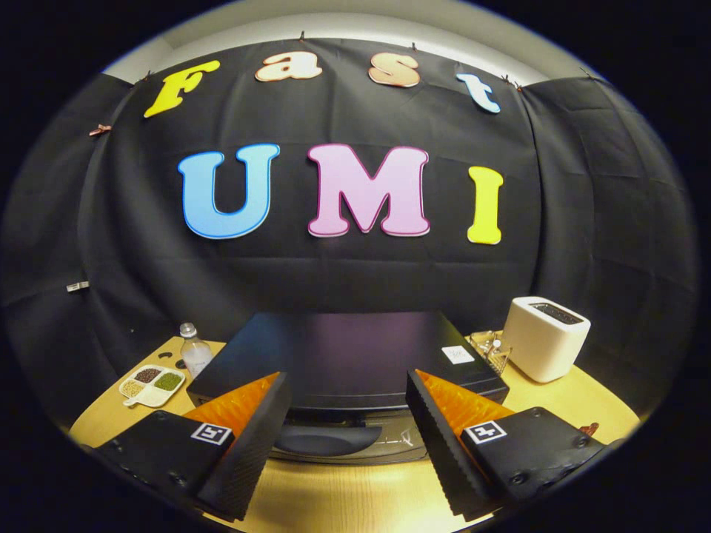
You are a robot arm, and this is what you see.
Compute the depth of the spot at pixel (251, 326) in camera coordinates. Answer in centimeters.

31.7 centimeters

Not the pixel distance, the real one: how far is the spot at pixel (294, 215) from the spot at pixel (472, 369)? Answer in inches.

23.9 inches

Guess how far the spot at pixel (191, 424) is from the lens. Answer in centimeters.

5.7 centimeters

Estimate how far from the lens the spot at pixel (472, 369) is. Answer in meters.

0.215 meters

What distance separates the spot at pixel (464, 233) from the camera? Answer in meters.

0.722 meters

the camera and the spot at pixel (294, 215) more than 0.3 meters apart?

Yep

